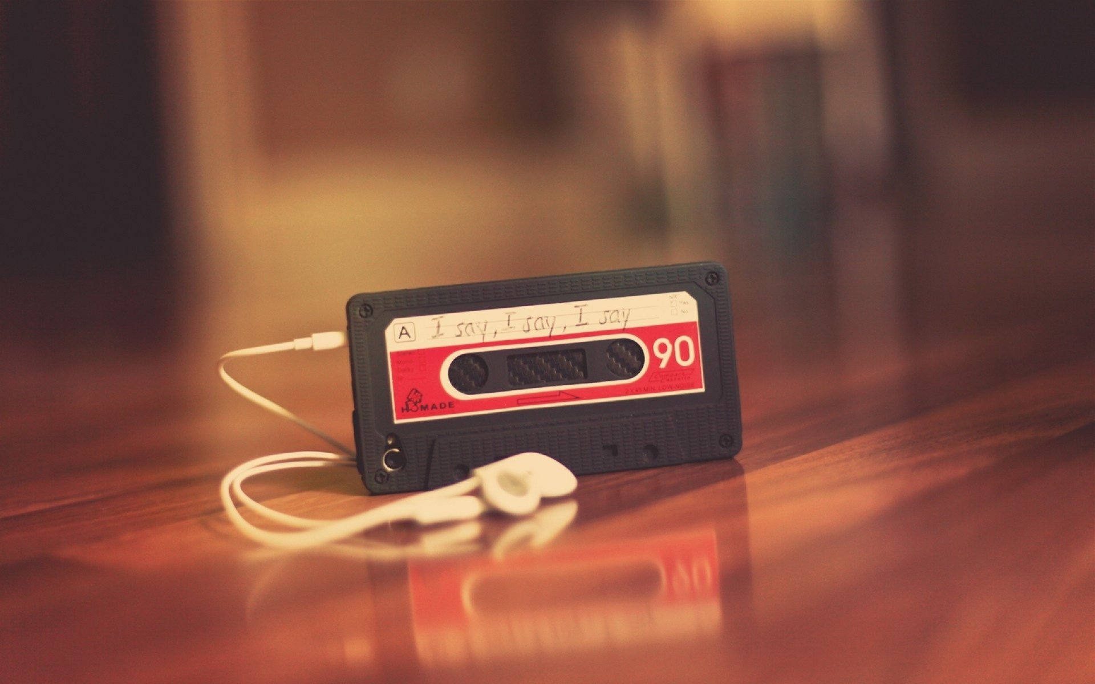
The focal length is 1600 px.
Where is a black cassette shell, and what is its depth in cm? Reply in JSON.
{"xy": [547, 424], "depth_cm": 48.7}
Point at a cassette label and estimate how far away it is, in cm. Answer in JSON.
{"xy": [542, 355], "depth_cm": 49.1}
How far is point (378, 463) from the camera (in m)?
0.481
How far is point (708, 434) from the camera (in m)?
0.492
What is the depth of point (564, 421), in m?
0.487
